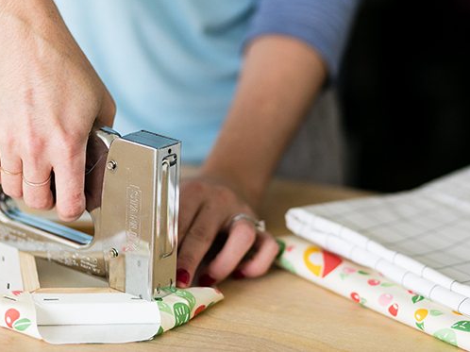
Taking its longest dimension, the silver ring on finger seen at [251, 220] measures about 21 mm.
